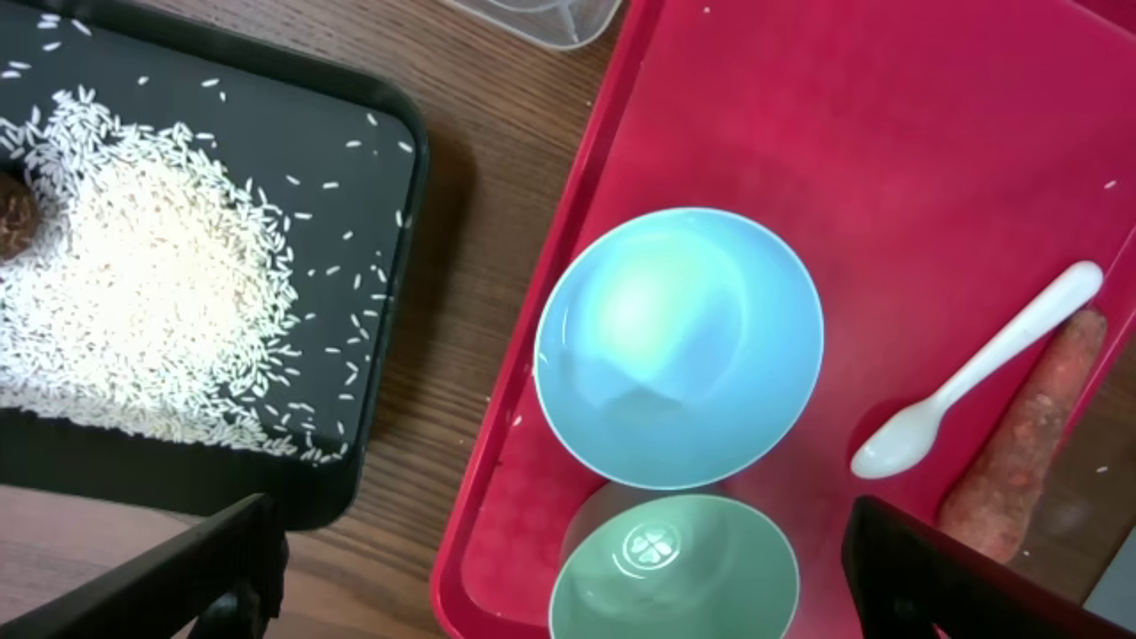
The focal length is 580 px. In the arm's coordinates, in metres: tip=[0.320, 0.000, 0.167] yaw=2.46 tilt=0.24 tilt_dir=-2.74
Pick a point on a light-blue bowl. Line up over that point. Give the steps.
Light-blue bowl: at (680, 347)
Spot straight below the gripper: (524, 308)
Offset right in the image ≈ 0.075 m
Offset up in the image ≈ -0.023 m
Image right, in the arm's axes = (cos(yaw), sin(yaw)) = (cos(2.46), sin(2.46)) = (-0.777, 0.630)
Image up, in the arm's axes = (-sin(yaw), cos(yaw)) = (-0.630, -0.777)
Move = offset right × image right + offset up × image up = 0.075 × (-0.777, 0.630) + (-0.023) × (-0.630, -0.777) = (-0.044, 0.065) m
Goal = tip + move = (0.320, 0.000) + (-0.044, 0.065) = (0.276, 0.065) m
Length of the move = √((-0.044)² + 0.065²) = 0.078 m
Lined up before moving (within 0.02 m)? 0.078 ≥ 0.02, so no
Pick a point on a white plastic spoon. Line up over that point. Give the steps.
White plastic spoon: at (977, 371)
Spot straight below the gripper: (524, 308)
Offset right in the image ≈ 0.238 m
Offset up in the image ≈ -0.041 m
Image right, in the arm's axes = (cos(yaw), sin(yaw)) = (cos(2.46), sin(2.46)) = (-0.777, 0.630)
Image up, in the arm's axes = (-sin(yaw), cos(yaw)) = (-0.630, -0.777)
Move = offset right × image right + offset up × image up = 0.238 × (-0.777, 0.630) + (-0.041) × (-0.630, -0.777) = (-0.159, 0.182) m
Goal = tip + move = (0.320, 0.000) + (-0.159, 0.182) = (0.161, 0.182) m
Length of the move = √((-0.159)² + 0.182²) = 0.242 m
Lined up before moving (within 0.02 m)? 0.242 ≥ 0.02, so no
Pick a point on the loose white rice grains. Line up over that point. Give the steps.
Loose white rice grains: at (144, 267)
Spot straight below the gripper: (524, 308)
Offset right in the image ≈ -0.156 m
Offset up in the image ≈ 0.019 m
Image right, in the arm's axes = (cos(yaw), sin(yaw)) = (cos(2.46), sin(2.46)) = (-0.777, 0.630)
Image up, in the arm's axes = (-sin(yaw), cos(yaw)) = (-0.630, -0.777)
Move = offset right × image right + offset up × image up = -0.156 × (-0.777, 0.630) + 0.019 × (-0.630, -0.777) = (0.109, -0.113) m
Goal = tip + move = (0.320, 0.000) + (0.109, -0.113) = (0.429, -0.113) m
Length of the move = √(0.109² + (-0.113)²) = 0.157 m
Lined up before moving (within 0.02 m)? 0.157 ≥ 0.02, so no
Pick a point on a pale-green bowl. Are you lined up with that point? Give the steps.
Pale-green bowl: at (675, 572)
Spot straight below the gripper: (524, 308)
Offset right in the image ≈ 0.082 m
Offset up in the image ≈ -0.155 m
Image right, in the arm's axes = (cos(yaw), sin(yaw)) = (cos(2.46), sin(2.46)) = (-0.777, 0.630)
Image up, in the arm's axes = (-sin(yaw), cos(yaw)) = (-0.630, -0.777)
Move = offset right × image right + offset up × image up = 0.082 × (-0.777, 0.630) + (-0.155) × (-0.630, -0.777) = (0.034, 0.172) m
Goal = tip + move = (0.320, 0.000) + (0.034, 0.172) = (0.354, 0.172) m
Length of the move = √(0.034² + 0.172²) = 0.175 m
Lined up (within 0.02 m)? 0.175 ≥ 0.02, so no
